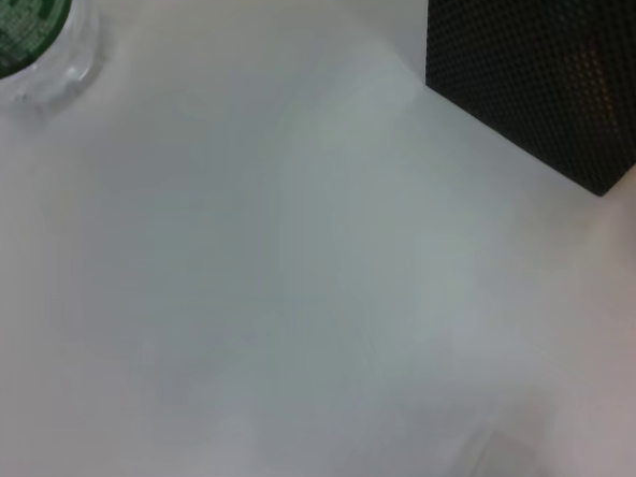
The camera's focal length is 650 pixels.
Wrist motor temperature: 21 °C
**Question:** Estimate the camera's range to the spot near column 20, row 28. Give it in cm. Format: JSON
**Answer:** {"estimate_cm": 20.5}

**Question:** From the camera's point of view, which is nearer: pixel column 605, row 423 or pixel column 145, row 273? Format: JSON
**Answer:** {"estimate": "pixel column 605, row 423"}

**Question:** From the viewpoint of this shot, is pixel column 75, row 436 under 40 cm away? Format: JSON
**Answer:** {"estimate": true}

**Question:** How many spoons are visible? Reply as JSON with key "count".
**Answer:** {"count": 0}

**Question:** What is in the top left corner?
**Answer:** A clear object with a round green top

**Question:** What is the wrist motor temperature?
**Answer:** 21 °C

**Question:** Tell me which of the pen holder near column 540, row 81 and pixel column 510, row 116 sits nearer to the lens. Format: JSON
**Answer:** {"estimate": "pen holder near column 540, row 81"}

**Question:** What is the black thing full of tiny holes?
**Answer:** A mesh holder

